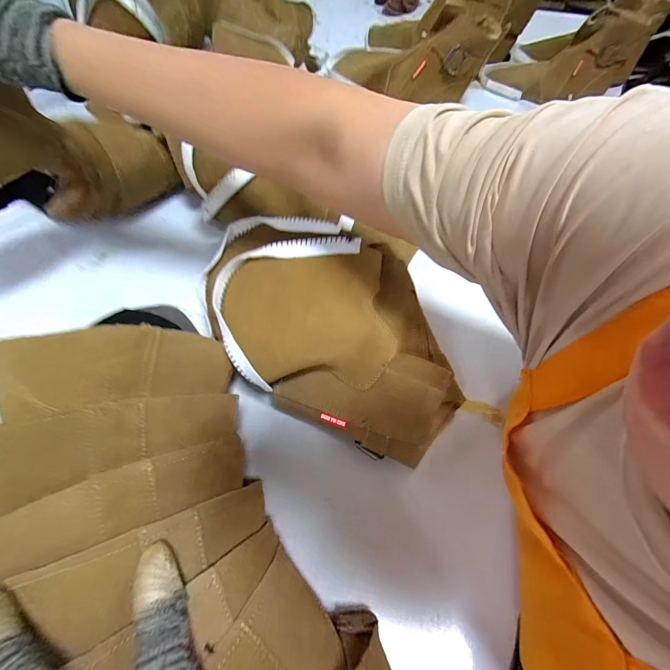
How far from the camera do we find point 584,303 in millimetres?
178

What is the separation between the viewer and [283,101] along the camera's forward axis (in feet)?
0.787

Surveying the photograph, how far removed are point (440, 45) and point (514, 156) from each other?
19.53 inches

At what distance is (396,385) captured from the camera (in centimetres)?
31.7

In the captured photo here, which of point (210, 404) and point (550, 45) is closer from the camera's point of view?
point (210, 404)

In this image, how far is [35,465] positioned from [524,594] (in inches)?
14.09

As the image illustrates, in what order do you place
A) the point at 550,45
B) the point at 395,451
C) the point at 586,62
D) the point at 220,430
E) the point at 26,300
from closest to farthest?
the point at 220,430
the point at 395,451
the point at 26,300
the point at 586,62
the point at 550,45

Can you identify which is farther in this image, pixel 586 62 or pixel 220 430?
pixel 586 62

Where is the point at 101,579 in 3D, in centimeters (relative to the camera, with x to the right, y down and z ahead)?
(-13.2, 13.9, 18.8)

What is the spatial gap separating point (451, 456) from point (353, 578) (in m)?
0.147

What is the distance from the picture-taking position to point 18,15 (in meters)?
0.240

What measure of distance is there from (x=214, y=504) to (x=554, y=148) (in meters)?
0.301

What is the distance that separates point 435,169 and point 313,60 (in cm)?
76.2

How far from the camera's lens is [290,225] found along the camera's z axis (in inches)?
15.14

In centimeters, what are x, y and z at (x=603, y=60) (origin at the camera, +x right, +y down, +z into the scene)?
(58.6, -59.8, 72.5)

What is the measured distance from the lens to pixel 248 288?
34.9 centimetres

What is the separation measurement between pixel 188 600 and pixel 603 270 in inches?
11.30

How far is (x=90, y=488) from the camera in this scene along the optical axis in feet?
0.694

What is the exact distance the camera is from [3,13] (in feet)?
0.777

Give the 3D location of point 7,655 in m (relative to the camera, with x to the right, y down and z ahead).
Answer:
(-0.154, 0.151, 0.156)

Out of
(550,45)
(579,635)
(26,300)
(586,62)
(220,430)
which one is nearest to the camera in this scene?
(579,635)

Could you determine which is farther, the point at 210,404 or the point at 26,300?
the point at 26,300

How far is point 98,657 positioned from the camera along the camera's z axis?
0.562 feet
